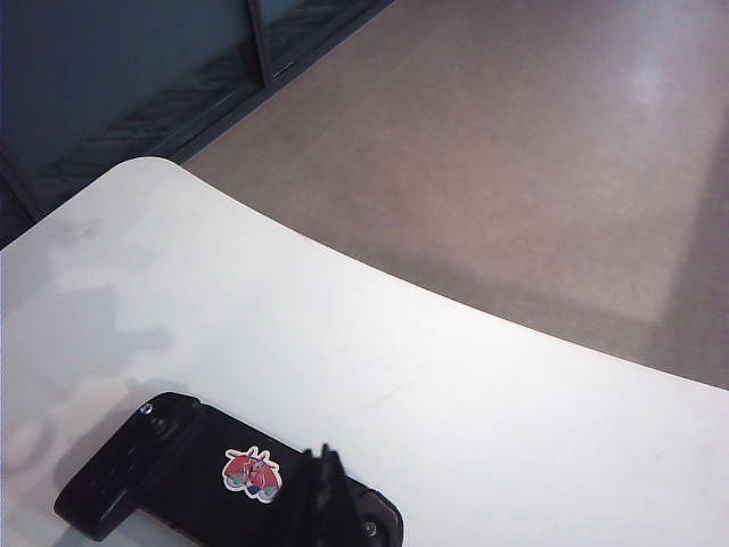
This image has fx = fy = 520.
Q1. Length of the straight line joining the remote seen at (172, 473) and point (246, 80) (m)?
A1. 1.94

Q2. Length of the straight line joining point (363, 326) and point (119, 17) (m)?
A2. 1.46

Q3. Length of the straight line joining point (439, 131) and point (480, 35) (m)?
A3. 0.76

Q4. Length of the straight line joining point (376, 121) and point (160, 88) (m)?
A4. 0.77

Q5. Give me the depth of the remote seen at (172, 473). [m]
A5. 0.36

